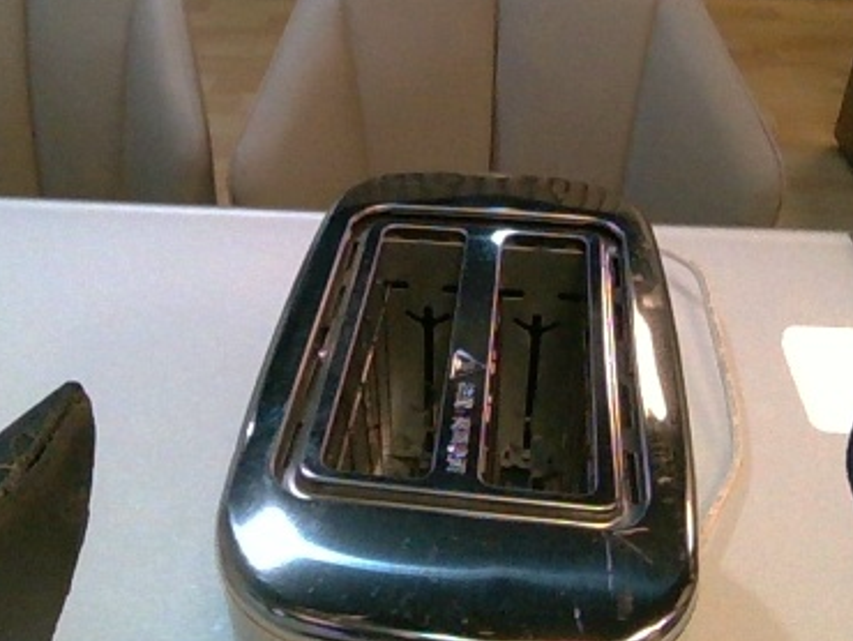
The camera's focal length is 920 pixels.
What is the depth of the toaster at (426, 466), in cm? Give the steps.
Actual span ≈ 15.1 cm
Edge pixels: (231, 466), (690, 466)
Span in pixels = 690 - 231 = 459 px
Distance from the camera = focal length · actual span / span in pixels = 920 · 15.1 / 459 = 30.3 cm
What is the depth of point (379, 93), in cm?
89.7
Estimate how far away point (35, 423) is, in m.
0.089
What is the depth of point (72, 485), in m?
0.093
